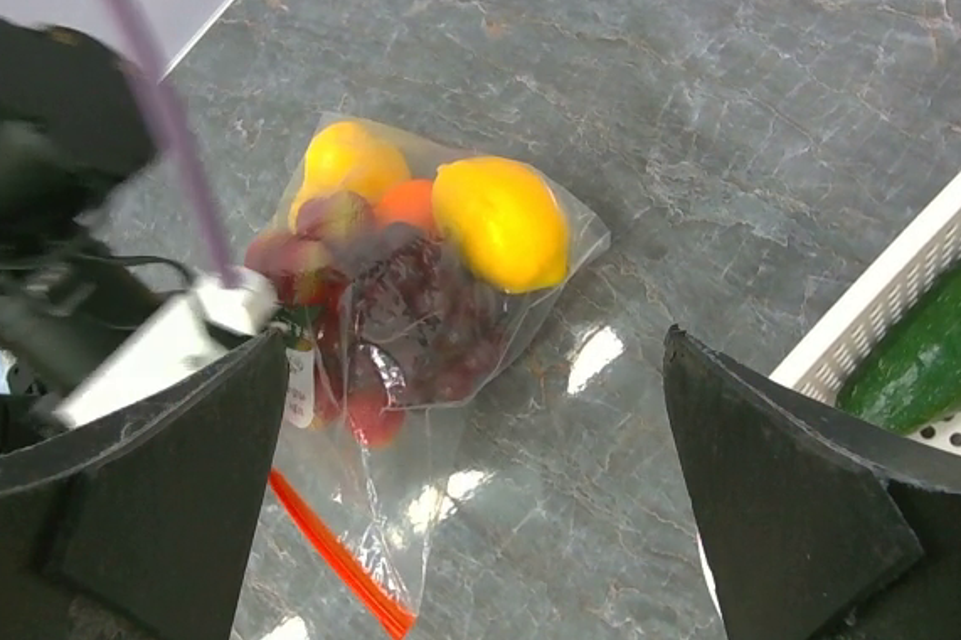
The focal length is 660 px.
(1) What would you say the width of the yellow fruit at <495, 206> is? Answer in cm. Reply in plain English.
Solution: Best guess: 6.9 centimeters.
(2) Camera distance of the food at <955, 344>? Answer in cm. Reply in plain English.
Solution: It's about 28.8 centimeters away.
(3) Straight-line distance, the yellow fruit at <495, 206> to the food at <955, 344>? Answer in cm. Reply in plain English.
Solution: Somewhere around 22.0 centimeters.
